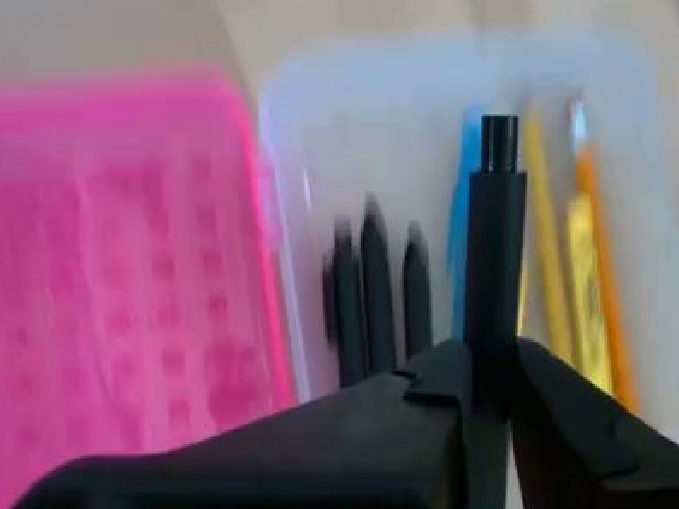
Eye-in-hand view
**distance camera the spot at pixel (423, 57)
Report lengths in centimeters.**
21.9

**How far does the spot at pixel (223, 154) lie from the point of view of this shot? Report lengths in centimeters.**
21.4

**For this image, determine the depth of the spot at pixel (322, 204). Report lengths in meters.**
0.209

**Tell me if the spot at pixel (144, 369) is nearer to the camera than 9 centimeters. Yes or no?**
no

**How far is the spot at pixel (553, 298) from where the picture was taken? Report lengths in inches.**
7.5

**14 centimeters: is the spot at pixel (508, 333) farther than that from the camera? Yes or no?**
no

